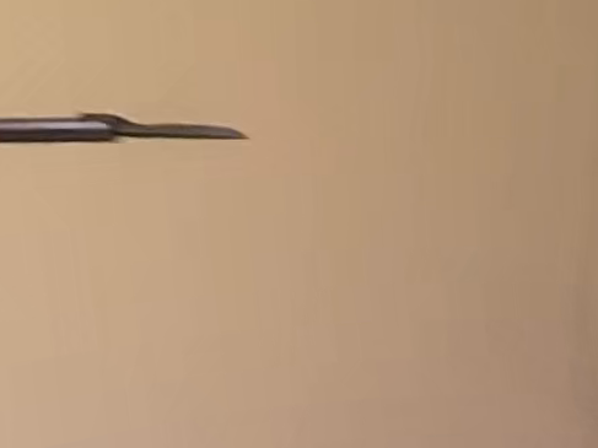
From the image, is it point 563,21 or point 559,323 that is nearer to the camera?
point 559,323

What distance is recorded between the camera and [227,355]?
26.49 inches

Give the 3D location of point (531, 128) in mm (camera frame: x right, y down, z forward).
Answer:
(327, -135, 985)

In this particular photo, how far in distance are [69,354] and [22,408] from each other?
54 millimetres

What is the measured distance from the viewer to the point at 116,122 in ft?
2.232

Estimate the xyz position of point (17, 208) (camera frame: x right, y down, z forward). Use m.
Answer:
(-0.238, -0.013, 0.656)

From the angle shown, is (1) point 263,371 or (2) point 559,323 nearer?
(2) point 559,323

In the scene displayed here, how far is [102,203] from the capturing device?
0.663 m

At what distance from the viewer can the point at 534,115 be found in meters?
0.980

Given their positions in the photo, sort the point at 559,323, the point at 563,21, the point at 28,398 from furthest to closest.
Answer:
the point at 563,21 → the point at 28,398 → the point at 559,323

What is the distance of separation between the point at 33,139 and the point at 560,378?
50.3 cm

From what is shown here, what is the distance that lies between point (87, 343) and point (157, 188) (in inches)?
5.82

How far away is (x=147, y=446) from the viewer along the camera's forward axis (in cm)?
65.6

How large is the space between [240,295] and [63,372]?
16.1 cm

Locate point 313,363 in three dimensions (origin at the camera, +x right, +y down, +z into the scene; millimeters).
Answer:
(15, 128, 662)

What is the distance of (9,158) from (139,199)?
117 mm

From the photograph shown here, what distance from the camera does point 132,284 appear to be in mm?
671

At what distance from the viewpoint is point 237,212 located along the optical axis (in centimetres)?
68.1

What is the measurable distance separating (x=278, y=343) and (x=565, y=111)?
0.540 meters

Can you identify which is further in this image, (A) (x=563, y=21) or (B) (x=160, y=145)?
(A) (x=563, y=21)

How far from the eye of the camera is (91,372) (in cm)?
65.3

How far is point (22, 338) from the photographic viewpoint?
637mm

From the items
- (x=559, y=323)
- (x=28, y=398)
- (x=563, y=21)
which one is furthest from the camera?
(x=563, y=21)
